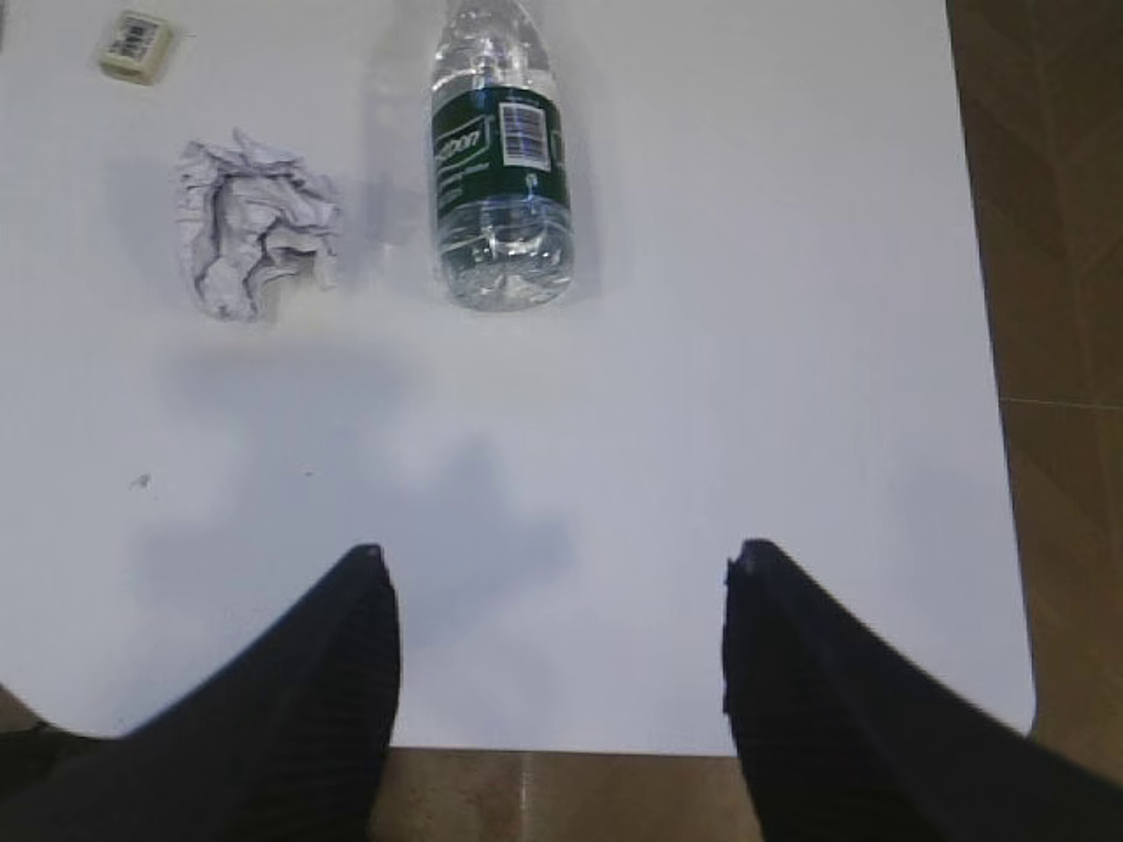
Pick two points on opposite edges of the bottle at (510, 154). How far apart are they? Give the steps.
True span ≈ 5.9 cm
Edge pixels: (431, 158), (564, 152)
Span in the image = √((564 - 431)² + (158 - 152)²) = 133 px
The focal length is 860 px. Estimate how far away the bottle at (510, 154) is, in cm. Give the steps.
Depth = focal length · true span / span in the image = 860 · 5.9 / 133 = 38.2 cm
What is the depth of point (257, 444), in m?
0.37
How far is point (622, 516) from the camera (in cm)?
38.2
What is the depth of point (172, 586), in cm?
34.7
